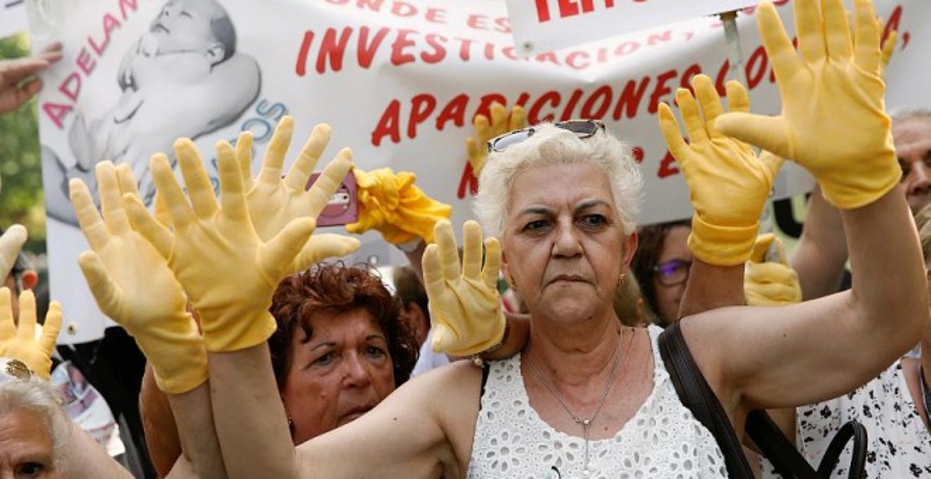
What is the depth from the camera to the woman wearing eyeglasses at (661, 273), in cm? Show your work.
Opposite edges: (681, 219), (656, 324)
True size parallel to the image plane ~ 37.1 cm
Size in pixels = sqrt((681 - 656)**2 + (324 - 219)**2) = 108 px
Focal length ~ 1460 px
Depth = focal length * true size / size in pixels = 1460 * 37.1 / 108 = 501.5 cm
